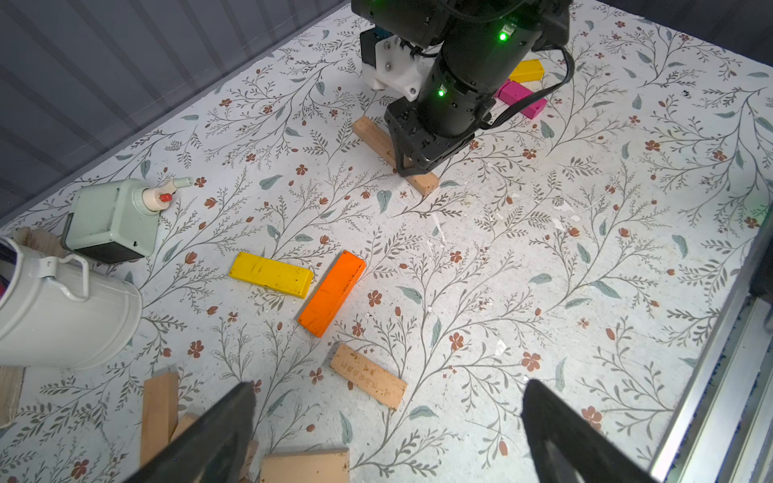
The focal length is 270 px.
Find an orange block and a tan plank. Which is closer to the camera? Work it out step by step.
Orange block: at (336, 285), depth ≈ 29.3 cm
Tan plank: at (371, 378), depth ≈ 25.5 cm
Compare the depths: 25.5 < 29.3
Closer to the camera: tan plank
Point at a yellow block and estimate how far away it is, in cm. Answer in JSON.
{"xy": [253, 269], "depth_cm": 30.4}
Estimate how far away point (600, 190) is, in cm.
33.9
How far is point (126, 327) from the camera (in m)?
0.289
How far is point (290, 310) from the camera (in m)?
0.298
